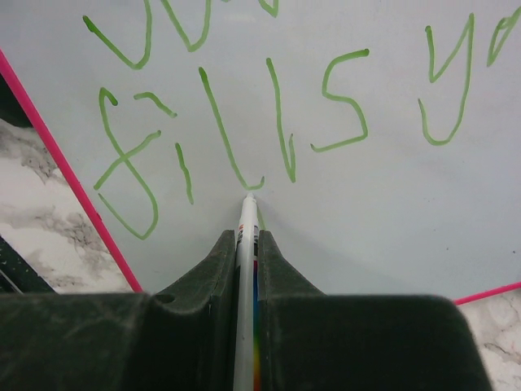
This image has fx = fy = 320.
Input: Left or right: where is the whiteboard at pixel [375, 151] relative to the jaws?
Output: right
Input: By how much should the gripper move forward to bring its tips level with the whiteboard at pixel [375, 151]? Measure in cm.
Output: 5.9 centimeters
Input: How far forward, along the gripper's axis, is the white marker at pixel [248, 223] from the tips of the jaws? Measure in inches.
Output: 0.3 inches
